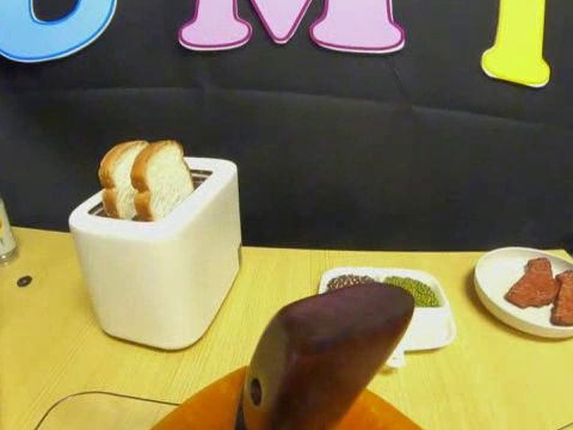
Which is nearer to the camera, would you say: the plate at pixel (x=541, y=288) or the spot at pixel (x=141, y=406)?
The spot at pixel (x=141, y=406) is closer.
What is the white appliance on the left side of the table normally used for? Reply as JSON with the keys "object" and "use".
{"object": "toaster", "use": "toasting slices of bread"}
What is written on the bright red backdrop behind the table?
The backdrop is black, not red.
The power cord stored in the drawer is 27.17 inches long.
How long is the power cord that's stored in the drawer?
The power cord in the drawer is 27.17 inches long.
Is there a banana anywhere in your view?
No, I can't see a banana.
